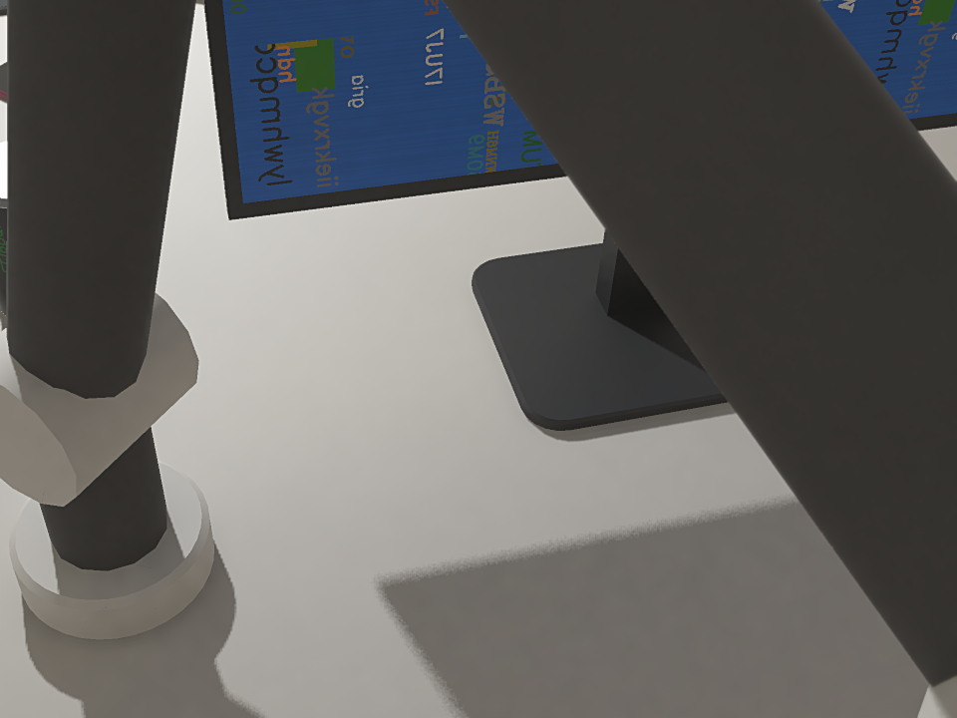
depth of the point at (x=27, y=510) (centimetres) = 71
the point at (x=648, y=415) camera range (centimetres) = 83
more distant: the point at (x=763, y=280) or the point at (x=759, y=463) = point at (x=759, y=463)
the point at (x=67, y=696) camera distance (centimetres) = 67
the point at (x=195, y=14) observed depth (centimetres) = 118
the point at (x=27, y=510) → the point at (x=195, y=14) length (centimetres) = 62
